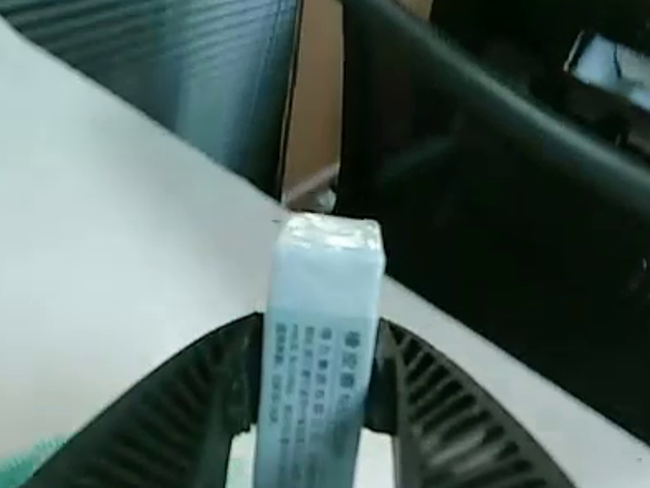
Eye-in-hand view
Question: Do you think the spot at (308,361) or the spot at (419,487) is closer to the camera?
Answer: The spot at (419,487) is closer.

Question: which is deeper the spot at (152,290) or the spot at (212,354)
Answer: The farther one is the spot at (152,290).

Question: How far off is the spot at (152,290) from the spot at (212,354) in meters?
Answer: About 0.410 m apart.

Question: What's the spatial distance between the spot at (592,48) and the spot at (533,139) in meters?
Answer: ~1.045 m

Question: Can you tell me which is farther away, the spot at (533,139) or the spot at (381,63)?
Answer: I think the spot at (381,63).

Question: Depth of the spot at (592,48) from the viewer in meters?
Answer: Somewhere near 1.399 m.

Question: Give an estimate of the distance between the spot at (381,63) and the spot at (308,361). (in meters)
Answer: Close to 0.455 m.

